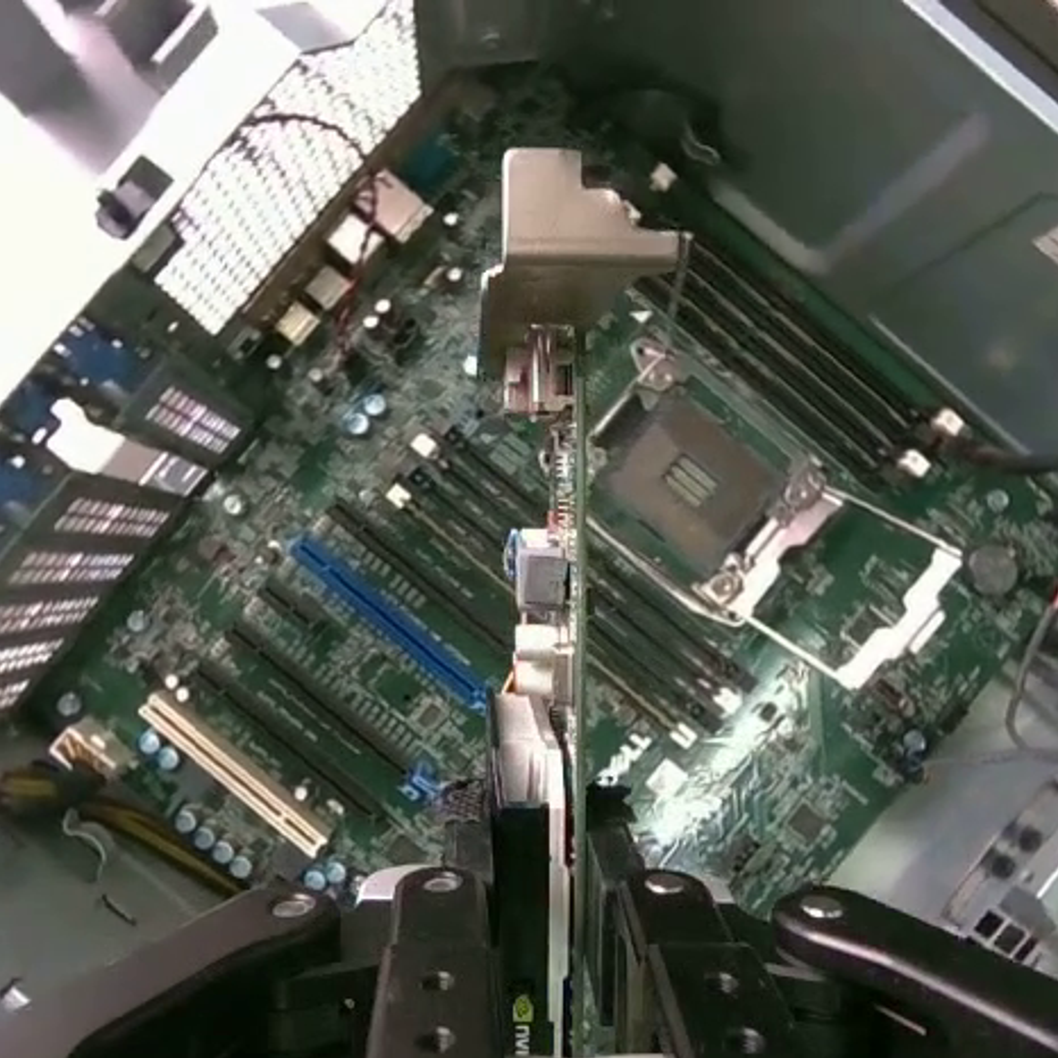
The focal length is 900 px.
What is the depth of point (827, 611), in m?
0.351
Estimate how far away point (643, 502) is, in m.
0.348
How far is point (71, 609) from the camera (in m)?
0.316
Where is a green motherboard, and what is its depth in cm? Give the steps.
Pixel: (328, 607)
Opposite edges: (246, 355), (851, 846)
Apparent size = √((851 - 246)² + (846 - 355)²) = 779 px
Actual size ≈ 30.2 cm
Distance from the camera = focal length · actual size / apparent size = 900 · 30.2 / 779 = 34.9 cm
